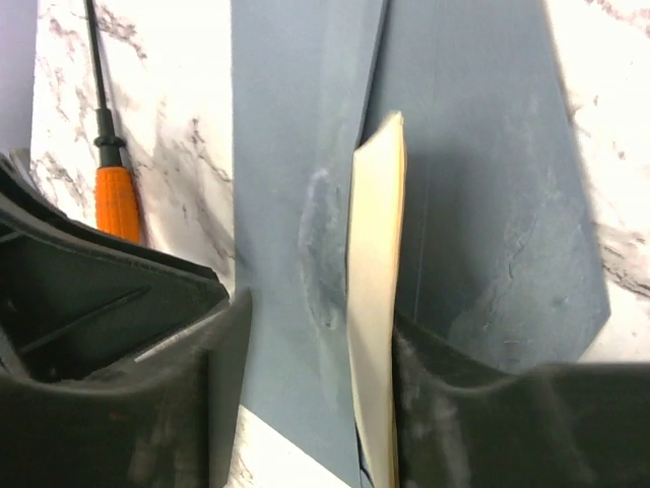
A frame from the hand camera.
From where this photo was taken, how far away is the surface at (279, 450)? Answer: From the lens, the surface at (279, 450) is about 22.5 cm away.
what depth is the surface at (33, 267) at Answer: The depth of the surface at (33, 267) is 15.0 cm.
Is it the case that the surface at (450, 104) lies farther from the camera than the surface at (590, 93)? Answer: yes
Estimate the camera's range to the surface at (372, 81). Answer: In this image, the depth of the surface at (372, 81) is roughly 14.7 cm.
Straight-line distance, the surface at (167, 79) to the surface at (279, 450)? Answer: Straight-line distance, the surface at (167, 79) to the surface at (279, 450): 22.5 cm.
